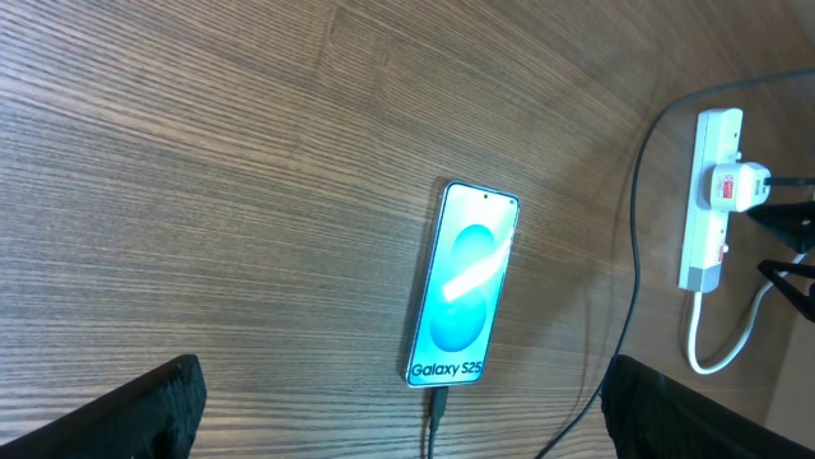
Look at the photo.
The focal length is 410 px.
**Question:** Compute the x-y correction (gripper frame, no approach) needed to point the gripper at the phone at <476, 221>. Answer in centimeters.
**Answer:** 4.9 right, 5.0 down

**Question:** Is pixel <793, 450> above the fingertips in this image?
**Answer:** no

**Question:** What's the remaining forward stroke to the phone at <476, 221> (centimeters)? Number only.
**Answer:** 19.4

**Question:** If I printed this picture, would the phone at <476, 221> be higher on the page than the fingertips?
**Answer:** yes

